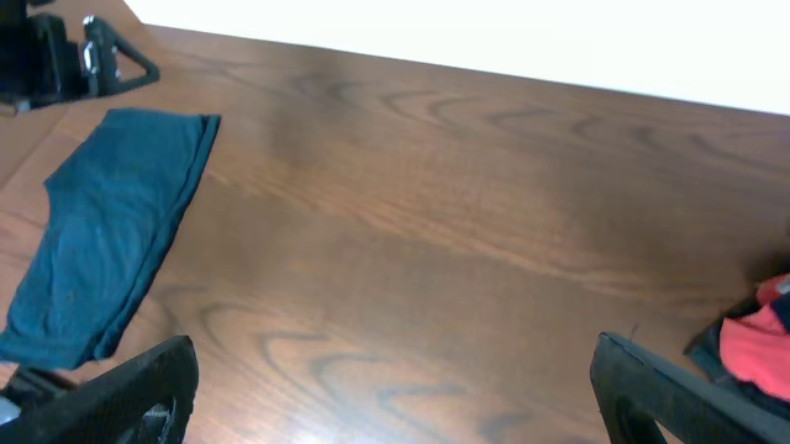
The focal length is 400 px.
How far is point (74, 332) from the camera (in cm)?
63.2
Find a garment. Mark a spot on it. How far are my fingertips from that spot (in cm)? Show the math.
Where the fingertips would meet: pixel (390, 366), depth ~ 9.5 cm
Garment: pixel (111, 234), depth ~ 71.1 cm
Forward = object depth - fingertip depth = 71.1 - 9.5 = 61.6 cm
Right of the fingertips ~ -50.0 cm
Down from the fingertips ~ -0.8 cm
Distance = sqrt(forward**2 + right**2 + down**2) = sqrt(61.6**2 + (-50.0)**2 + (-0.8)**2) = 79.3 cm
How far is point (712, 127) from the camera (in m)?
0.604
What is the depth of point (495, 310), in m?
0.545
